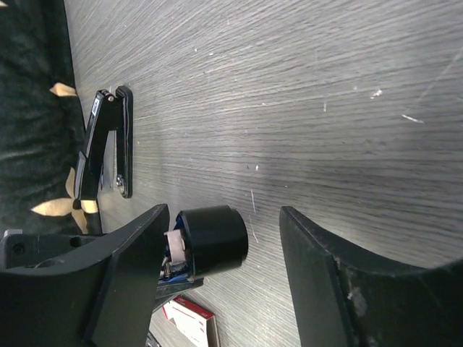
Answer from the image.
How far ahead along the tool axis is the black stapler seen at 111,113 from the TCP?
19.4 centimetres

State the lateral offset of the box seen at 197,323 with respect to the gripper tips.
2.8 centimetres to the left

From where this photo was taken, how far away is the box seen at 197,323?
27.9 centimetres

right shift needed to reach the black stapler seen at 111,113?
no

